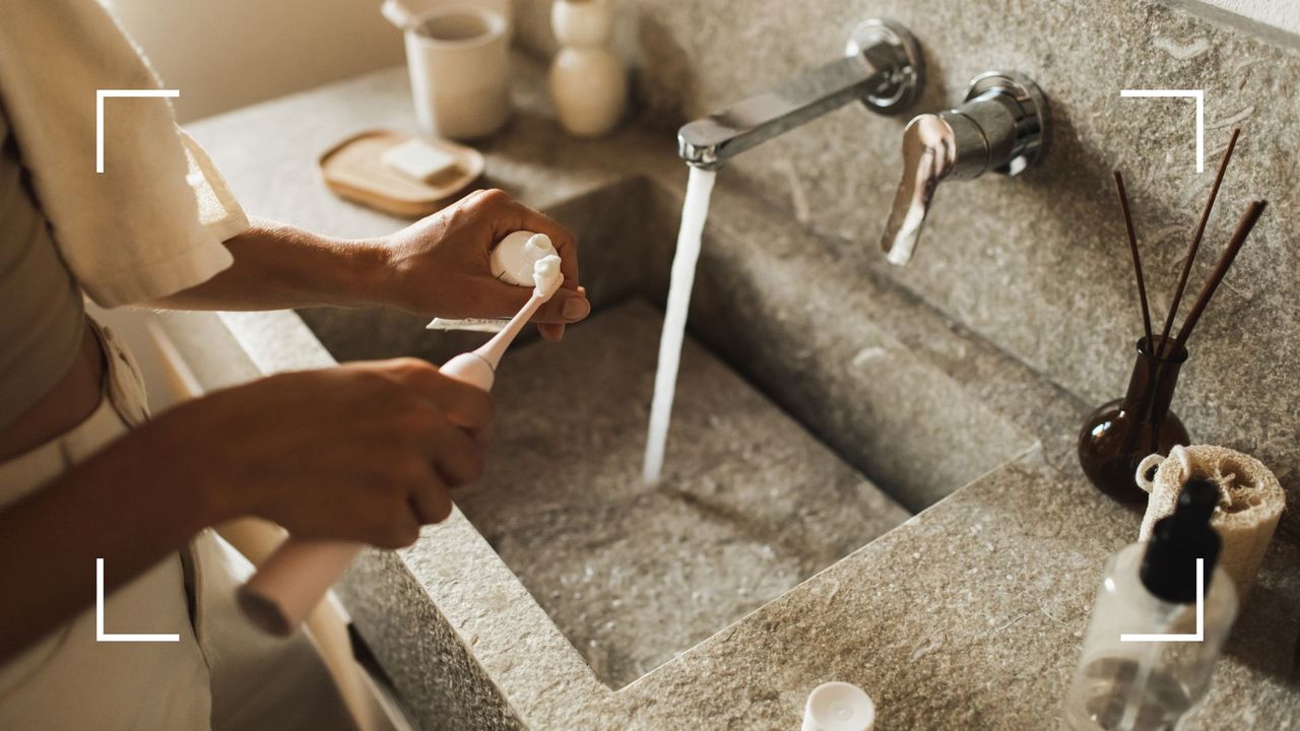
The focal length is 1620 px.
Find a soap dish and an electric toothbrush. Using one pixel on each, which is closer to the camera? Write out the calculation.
Soap dish: pixel (390, 184), depth ≈ 121.3 cm
Electric toothbrush: pixel (330, 558), depth ≈ 71.8 cm
Compare the depths: 71.8 < 121.3
Answer: electric toothbrush
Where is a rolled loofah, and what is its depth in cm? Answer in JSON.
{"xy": [1234, 507], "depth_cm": 84.6}
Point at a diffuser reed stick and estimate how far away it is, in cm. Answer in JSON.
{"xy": [1196, 242], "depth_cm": 88.2}
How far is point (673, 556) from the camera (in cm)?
107.5
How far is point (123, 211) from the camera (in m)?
0.84
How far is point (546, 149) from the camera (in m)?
1.31
